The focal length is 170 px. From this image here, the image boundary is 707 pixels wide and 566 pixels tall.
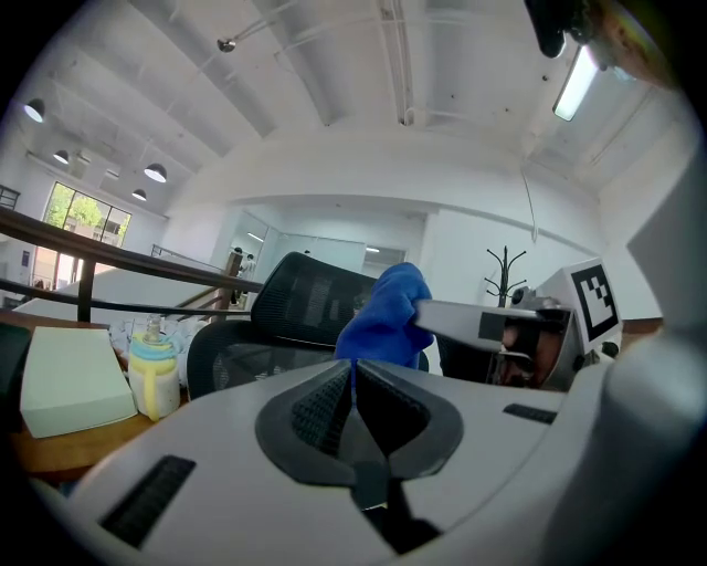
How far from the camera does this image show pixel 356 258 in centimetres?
372.4

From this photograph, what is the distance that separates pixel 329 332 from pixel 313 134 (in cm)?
308.8

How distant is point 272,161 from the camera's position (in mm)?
2251

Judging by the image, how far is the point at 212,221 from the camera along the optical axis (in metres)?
2.668

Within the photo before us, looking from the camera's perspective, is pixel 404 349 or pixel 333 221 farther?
pixel 333 221

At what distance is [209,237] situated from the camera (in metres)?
2.637

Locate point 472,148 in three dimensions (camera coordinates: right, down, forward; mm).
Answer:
(1451, -1584, 1449)

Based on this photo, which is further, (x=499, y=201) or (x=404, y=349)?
(x=499, y=201)

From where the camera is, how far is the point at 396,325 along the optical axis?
0.130 m

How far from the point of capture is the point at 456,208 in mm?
1405

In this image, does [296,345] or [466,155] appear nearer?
[296,345]

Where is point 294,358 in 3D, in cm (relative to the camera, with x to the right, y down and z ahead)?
(-10.2, 14.0, 27.0)

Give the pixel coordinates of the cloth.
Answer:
(387, 316)

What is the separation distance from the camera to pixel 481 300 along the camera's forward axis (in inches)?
48.34

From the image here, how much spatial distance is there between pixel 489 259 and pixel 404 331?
5.460 ft

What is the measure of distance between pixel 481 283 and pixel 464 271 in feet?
0.602

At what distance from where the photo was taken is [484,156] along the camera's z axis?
1399mm

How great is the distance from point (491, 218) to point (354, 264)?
2750 mm
